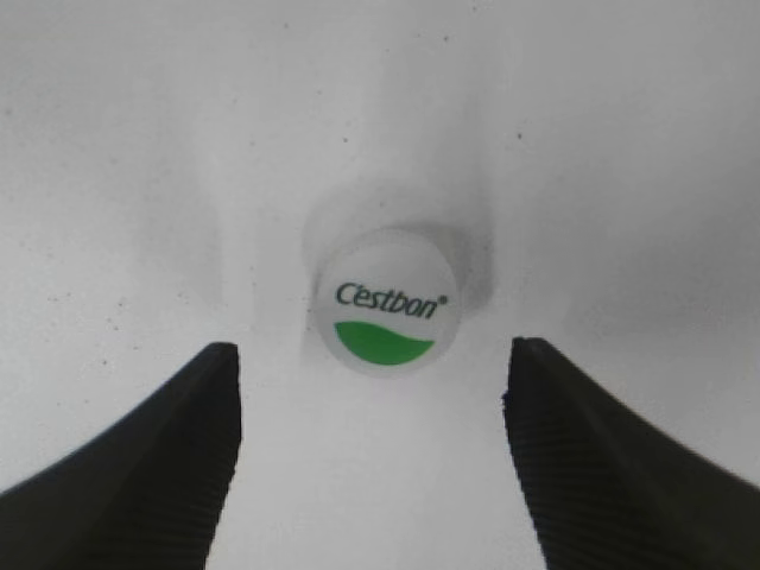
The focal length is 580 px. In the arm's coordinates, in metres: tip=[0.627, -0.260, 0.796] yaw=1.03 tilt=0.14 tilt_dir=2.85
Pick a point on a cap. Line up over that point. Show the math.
Cap: at (381, 299)
Spot straight below the gripper: (377, 385)
Error right in the image ≈ 0.001 m
Error up in the image ≈ 0.020 m
Image right, in the arm's axes = (cos(yaw), sin(yaw)) = (cos(1.03), sin(1.03)) = (0.515, 0.857)
Image up, in the arm's axes = (-sin(yaw), cos(yaw)) = (-0.857, 0.515)
Move = error right × image right + error up × image up = 0.001 × (0.515, 0.857) + 0.020 × (-0.857, 0.515) = (-0.017, 0.011) m
Goal = tip + move = (0.627, -0.260) + (-0.017, 0.011) = (0.610, -0.249) m
Length of the move = √((-0.017)² + 0.011²) = 0.02025 m
Lined up before moving (within 0.02 m)? 0.02025 ≥ 0.02, so no
